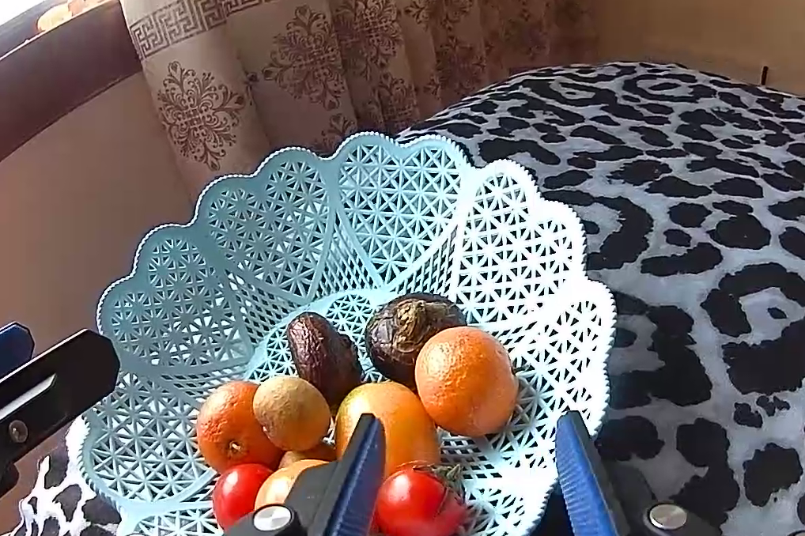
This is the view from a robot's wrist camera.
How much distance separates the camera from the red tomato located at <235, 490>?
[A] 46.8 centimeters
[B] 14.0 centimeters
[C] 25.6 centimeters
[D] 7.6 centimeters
B

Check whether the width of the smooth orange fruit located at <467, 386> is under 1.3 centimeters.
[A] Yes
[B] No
B

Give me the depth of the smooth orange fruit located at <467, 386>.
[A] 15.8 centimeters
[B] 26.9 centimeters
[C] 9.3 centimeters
A

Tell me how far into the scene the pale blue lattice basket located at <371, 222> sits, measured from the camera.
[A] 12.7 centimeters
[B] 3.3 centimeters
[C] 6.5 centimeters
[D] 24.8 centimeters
D

